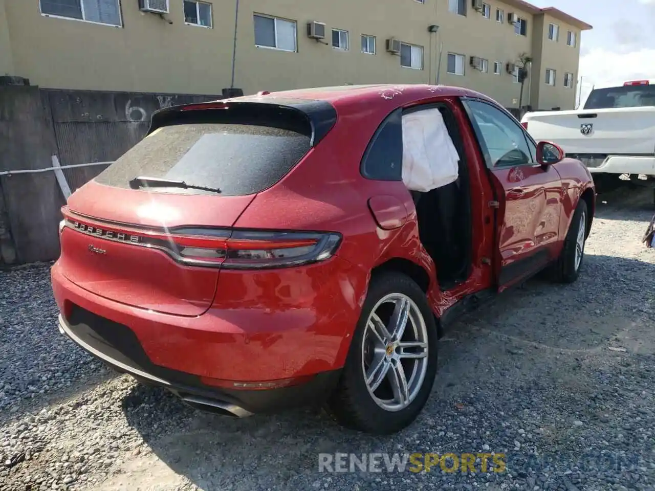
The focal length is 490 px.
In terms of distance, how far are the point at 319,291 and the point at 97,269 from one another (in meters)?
1.10

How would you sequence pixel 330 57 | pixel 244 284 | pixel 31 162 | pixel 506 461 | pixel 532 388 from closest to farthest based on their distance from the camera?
1. pixel 244 284
2. pixel 506 461
3. pixel 532 388
4. pixel 31 162
5. pixel 330 57

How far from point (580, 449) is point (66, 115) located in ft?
19.3

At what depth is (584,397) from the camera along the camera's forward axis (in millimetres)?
2855

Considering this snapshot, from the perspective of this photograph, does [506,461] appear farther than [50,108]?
No

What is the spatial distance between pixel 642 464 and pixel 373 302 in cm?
146

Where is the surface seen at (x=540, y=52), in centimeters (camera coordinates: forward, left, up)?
(2555, -1099, 996)

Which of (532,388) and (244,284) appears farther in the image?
(532,388)

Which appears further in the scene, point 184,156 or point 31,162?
point 31,162

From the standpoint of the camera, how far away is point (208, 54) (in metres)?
11.4

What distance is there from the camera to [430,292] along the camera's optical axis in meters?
2.87

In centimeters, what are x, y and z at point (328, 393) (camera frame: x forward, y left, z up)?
(219, -1, -66)

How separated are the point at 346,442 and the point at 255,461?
46cm

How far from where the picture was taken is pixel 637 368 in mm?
3178

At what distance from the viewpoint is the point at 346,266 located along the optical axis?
2.12m

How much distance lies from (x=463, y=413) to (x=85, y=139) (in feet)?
17.4

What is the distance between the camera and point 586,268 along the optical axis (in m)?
5.28

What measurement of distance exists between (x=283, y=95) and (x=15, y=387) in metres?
2.42

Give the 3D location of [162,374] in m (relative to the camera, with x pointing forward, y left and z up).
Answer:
(2.10, 0.70, -0.55)

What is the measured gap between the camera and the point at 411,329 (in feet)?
8.82

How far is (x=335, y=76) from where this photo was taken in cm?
1470

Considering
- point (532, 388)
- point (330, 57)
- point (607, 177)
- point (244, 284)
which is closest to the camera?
point (244, 284)

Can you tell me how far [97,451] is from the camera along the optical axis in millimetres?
2471
